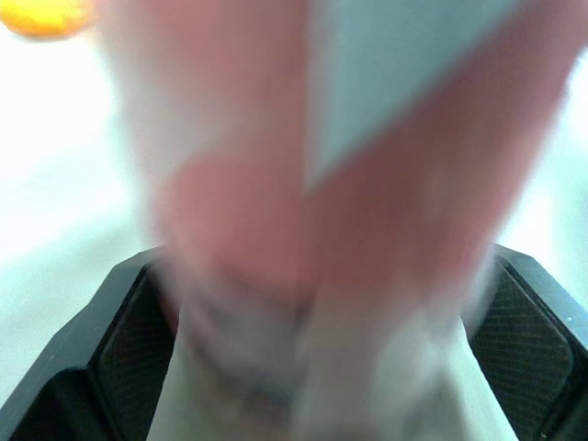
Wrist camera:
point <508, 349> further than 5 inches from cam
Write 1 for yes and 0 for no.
0

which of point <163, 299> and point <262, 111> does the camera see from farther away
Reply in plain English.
It's point <163, 299>.

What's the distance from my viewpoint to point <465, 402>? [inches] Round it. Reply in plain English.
It's roughly 3 inches from the lens.

